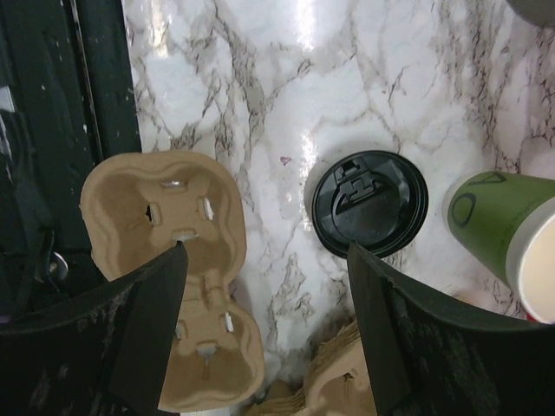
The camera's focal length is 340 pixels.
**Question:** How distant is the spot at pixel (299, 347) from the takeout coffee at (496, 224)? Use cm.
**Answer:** About 20.1cm.

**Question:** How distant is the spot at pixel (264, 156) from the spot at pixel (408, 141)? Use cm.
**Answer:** About 11.4cm.

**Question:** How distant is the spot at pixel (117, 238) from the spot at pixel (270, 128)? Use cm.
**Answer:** About 13.5cm.

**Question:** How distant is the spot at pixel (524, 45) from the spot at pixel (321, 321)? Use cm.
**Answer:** About 27.5cm.

